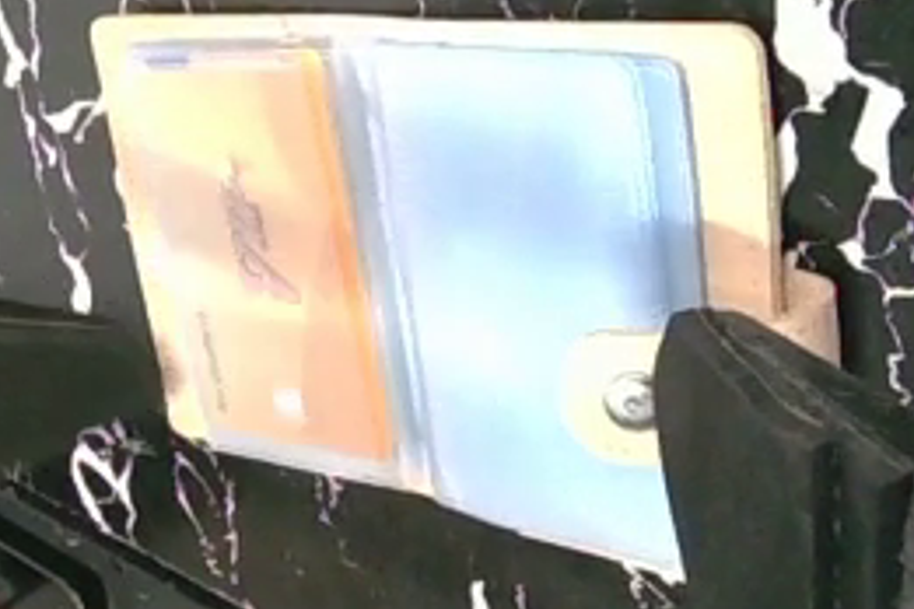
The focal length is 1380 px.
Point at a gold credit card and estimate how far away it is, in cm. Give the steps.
Location: (232, 162)
Endpoints: (214, 57), (283, 446)
Apparent size = √((283 − 214)² + (446 − 57)²) = 395 px
True size ≈ 8.9 cm
Depth = focal length × true size / apparent size = 1380 × 8.9 / 395 = 31.1 cm
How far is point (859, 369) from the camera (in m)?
0.22
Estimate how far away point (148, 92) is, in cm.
30.0
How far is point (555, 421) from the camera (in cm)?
25.4
